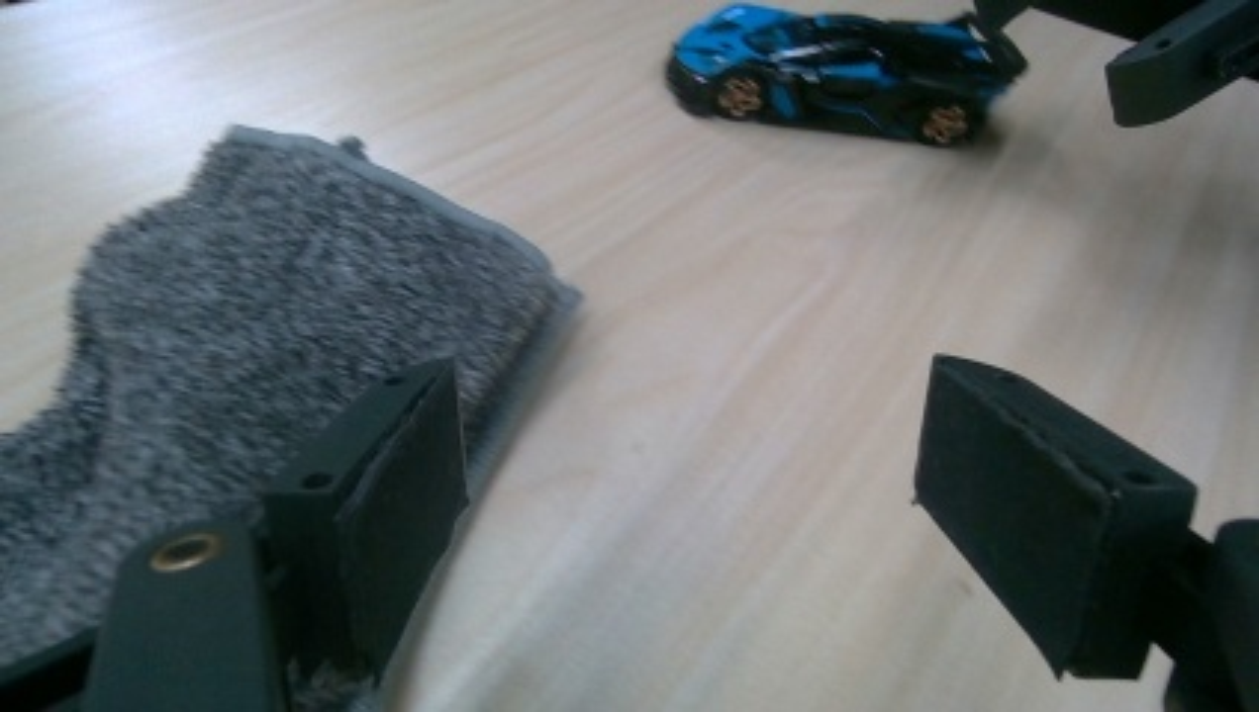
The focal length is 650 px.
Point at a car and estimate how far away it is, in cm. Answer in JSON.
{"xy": [844, 72], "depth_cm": 26.7}
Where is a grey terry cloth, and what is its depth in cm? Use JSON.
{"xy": [304, 277], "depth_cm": 16.5}
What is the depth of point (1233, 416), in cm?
20.0
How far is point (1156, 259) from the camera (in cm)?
24.9
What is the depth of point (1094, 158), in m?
0.294
